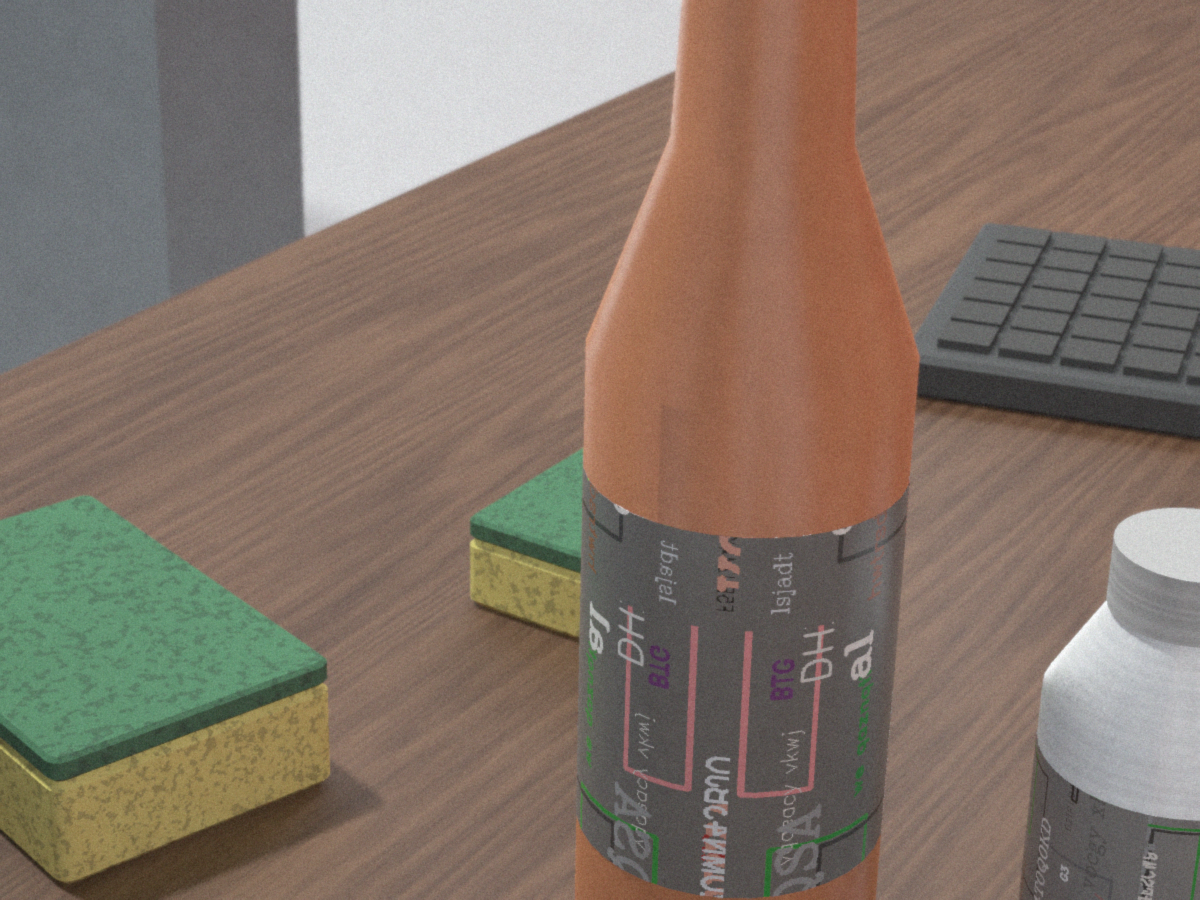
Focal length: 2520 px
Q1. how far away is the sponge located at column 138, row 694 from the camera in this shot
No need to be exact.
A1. 545 millimetres

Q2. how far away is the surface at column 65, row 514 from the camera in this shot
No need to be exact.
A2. 623 millimetres

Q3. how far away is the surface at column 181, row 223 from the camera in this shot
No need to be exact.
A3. 2247 millimetres

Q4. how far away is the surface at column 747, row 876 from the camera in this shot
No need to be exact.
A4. 466 millimetres

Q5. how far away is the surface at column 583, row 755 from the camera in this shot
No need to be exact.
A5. 480 millimetres

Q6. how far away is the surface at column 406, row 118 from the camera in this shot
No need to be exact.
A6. 3694 millimetres

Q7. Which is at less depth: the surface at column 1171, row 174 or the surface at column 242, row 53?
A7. The surface at column 1171, row 174

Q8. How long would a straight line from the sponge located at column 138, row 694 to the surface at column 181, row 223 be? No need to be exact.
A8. 1742 millimetres

